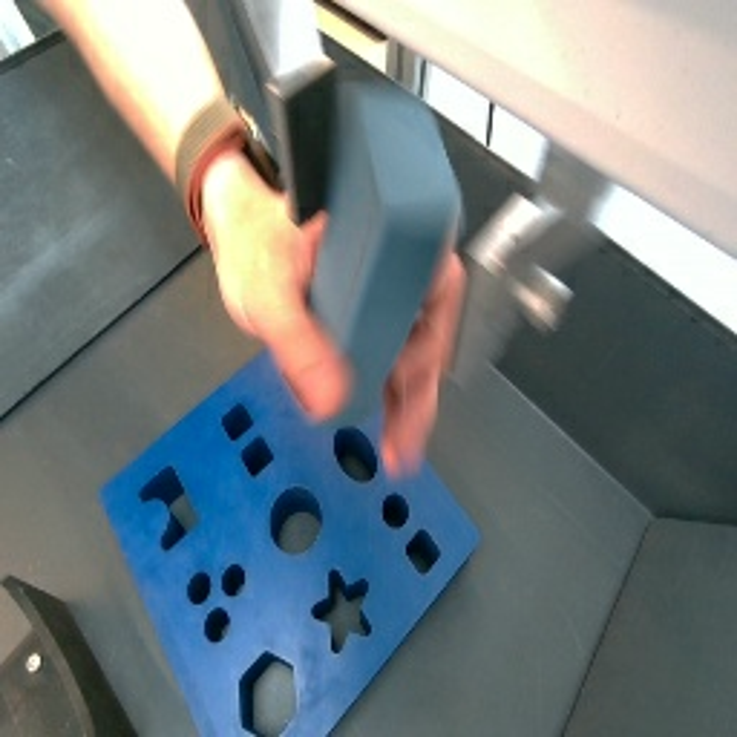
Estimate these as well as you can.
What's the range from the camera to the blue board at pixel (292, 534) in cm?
40.8
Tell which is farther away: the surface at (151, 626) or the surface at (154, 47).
surface at (151, 626)
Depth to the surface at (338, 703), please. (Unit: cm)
31.5
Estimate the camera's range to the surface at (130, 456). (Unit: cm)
43.8
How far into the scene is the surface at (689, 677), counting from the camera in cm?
32.4
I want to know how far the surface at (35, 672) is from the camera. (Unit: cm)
35.9
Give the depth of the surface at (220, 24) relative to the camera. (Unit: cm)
53.8
